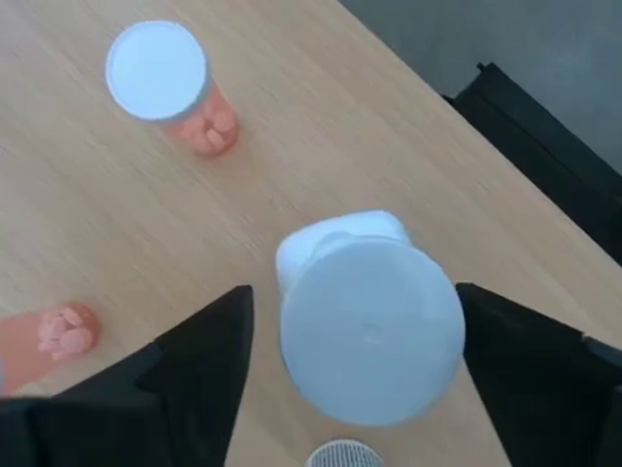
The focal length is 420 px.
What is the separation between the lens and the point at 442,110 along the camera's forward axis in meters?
0.17

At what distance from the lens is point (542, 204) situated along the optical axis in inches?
6.76

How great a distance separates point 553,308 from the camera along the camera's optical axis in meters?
0.17

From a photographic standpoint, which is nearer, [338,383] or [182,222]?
[338,383]

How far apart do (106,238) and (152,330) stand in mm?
40

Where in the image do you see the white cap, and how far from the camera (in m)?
(372, 330), 0.086 m

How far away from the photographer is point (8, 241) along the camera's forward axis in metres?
0.17

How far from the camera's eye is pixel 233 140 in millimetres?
163

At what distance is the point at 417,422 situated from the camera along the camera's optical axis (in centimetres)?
17.2

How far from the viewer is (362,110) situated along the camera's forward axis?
0.547ft

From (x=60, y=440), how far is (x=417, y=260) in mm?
68

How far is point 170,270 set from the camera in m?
0.17

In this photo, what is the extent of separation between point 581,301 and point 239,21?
179 mm

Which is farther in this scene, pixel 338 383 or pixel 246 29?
pixel 246 29

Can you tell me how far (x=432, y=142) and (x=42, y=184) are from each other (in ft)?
0.51

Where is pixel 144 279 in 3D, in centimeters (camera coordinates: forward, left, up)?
(16.7, 6.6, -1.8)

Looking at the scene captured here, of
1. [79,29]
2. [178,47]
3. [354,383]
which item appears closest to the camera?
[354,383]

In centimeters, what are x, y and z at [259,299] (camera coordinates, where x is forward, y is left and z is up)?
(16.8, 2.0, -2.6)
